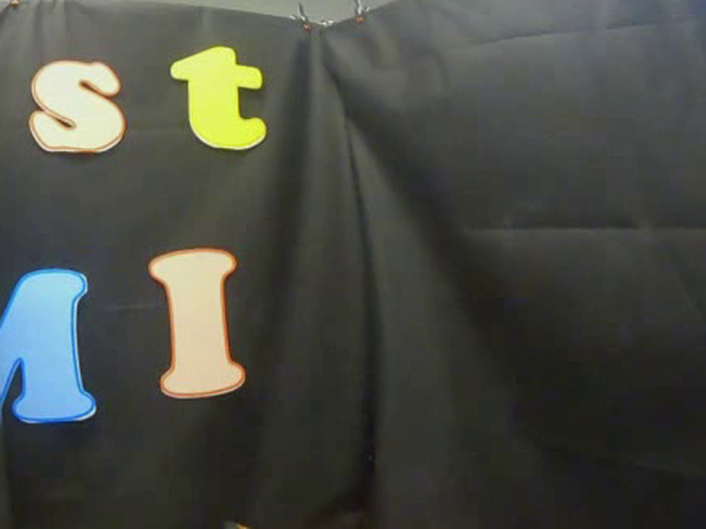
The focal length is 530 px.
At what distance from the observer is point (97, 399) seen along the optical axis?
2.602 ft

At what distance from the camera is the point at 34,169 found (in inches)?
30.70

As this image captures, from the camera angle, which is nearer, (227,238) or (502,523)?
(502,523)

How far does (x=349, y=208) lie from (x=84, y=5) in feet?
2.51

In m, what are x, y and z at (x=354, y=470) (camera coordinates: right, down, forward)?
(0.033, 0.443, 0.954)

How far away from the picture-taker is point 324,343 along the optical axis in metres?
1.02

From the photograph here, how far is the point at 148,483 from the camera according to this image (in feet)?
2.72

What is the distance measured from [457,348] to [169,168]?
657 millimetres

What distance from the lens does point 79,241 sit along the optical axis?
817 millimetres

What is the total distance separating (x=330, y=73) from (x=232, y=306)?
26.07 inches

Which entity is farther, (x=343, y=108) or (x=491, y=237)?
(x=343, y=108)

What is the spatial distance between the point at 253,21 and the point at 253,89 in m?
0.24

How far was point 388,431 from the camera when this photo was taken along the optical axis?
3.028ft

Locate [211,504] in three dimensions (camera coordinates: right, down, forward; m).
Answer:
(-0.241, 0.535, 0.893)

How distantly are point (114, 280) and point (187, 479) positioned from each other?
46.1 cm

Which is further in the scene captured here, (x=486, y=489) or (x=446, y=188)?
(x=446, y=188)

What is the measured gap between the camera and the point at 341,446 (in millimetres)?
969

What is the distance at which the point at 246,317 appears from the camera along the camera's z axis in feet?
3.21

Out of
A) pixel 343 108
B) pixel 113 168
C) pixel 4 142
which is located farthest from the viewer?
pixel 343 108

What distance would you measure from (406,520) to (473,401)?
27.3cm

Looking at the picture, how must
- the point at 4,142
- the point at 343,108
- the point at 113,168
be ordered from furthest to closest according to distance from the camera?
the point at 343,108 → the point at 113,168 → the point at 4,142

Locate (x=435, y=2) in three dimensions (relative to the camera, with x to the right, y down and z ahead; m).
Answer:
(0.259, -0.629, 1.009)

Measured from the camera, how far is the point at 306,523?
96.2cm
